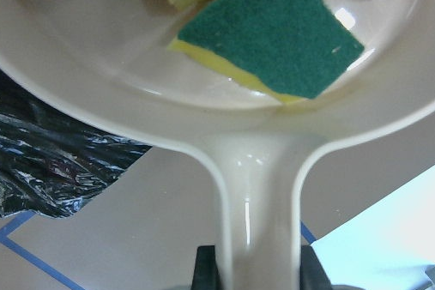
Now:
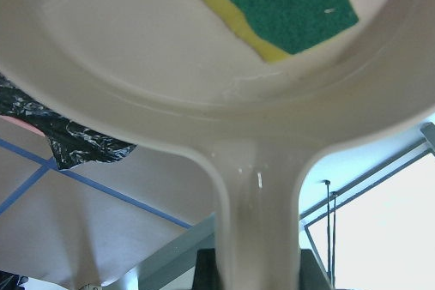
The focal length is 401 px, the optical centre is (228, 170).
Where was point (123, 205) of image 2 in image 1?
out of view
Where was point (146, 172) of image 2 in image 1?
[111, 262]
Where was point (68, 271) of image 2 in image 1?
out of view
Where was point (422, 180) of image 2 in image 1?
out of view
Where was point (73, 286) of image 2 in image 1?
out of view
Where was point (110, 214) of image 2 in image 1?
out of view
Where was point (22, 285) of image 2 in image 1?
out of view
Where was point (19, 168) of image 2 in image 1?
out of view
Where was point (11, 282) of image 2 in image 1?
out of view
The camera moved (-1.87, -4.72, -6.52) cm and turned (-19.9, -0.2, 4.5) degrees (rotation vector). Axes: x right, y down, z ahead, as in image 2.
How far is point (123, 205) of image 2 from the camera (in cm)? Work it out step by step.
Match in image 1: out of view, so can't triangulate
Depth by eye ~ 54.4 cm
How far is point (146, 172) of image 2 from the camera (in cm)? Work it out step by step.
Match in image 1: (111, 262)
Lens distortion: small
With the camera's turn undone = (111, 262) rotated by (19.9, 0.2, -4.5) degrees = (117, 130)
Parallax in y = 130 - 172 = -42 px
Pixels from centre = 130 - 170 = -40 px
Depth = (focal length * move down - pixels from centre * move ahead) / parallax = (401 * (-4.72) - (-40) * (-6.52)) / (-42) = (-1892.72 - 260.8) / (-42) = -2153.52 / (-42) = 51.3 cm
